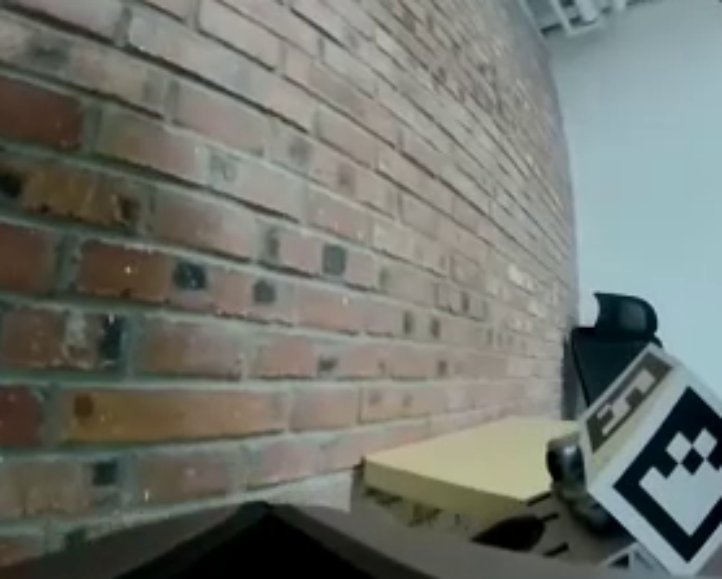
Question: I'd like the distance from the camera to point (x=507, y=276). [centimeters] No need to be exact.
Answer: 98 cm

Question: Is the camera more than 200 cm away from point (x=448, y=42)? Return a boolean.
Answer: false

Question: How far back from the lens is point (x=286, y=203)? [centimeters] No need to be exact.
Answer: 42 cm

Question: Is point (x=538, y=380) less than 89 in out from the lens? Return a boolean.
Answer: true

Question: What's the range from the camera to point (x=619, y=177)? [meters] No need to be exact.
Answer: 1.80 m

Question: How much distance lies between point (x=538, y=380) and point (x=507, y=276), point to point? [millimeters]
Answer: 423 mm

